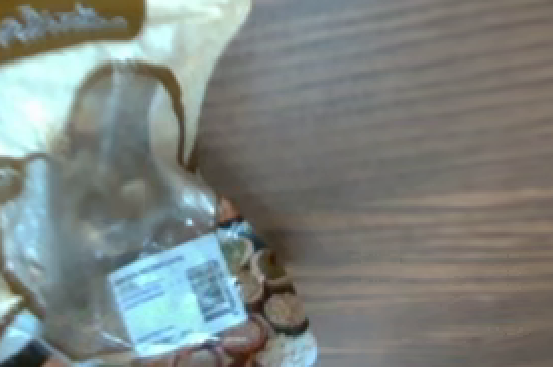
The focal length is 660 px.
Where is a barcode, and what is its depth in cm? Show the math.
Location: (202, 275)
Endpoints: (201, 265), (221, 314)
Span in the image = √((221 - 201)² + (314 - 265)²) = 53 px
Actual span ≈ 2.2 cm
Depth = focal length · actual span / span in the image = 660 · 2.2 / 53 = 27.4 cm
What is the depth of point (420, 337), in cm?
31.8
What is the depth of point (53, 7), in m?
0.28
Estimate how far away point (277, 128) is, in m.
0.31
